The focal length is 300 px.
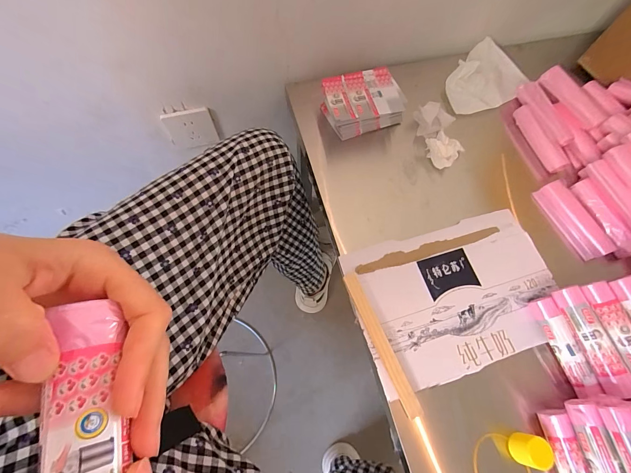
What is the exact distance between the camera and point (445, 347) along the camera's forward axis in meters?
0.369

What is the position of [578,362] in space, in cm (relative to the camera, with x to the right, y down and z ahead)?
(30.7, 14.7, 34.9)

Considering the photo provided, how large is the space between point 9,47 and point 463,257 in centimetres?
69.3

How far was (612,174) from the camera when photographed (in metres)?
0.437

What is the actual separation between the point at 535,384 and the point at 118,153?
2.509ft

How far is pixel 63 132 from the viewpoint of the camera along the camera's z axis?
0.520 meters

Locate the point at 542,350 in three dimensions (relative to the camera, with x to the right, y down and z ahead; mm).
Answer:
(291, 147, 384)

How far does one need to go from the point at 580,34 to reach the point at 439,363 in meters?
0.755

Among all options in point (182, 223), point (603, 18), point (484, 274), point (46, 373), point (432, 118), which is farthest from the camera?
point (603, 18)

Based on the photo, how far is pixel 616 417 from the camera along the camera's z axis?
0.952ft

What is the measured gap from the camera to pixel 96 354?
0.433 feet

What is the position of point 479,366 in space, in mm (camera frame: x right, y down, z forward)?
(198, 157, 362)

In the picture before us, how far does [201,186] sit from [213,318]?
0.563 feet

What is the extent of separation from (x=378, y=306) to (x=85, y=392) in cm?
31.3

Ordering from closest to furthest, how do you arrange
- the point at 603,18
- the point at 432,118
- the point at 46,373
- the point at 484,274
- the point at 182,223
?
1. the point at 46,373
2. the point at 182,223
3. the point at 484,274
4. the point at 432,118
5. the point at 603,18

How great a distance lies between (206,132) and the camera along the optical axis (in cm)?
59.5

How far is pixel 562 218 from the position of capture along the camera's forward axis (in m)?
0.443

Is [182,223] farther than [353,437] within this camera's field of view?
No

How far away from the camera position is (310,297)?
29.68 inches

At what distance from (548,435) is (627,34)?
0.653 metres

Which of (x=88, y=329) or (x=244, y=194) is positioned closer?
(x=88, y=329)

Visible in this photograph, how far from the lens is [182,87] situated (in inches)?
19.97

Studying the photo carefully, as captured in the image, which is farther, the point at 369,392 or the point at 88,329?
the point at 369,392
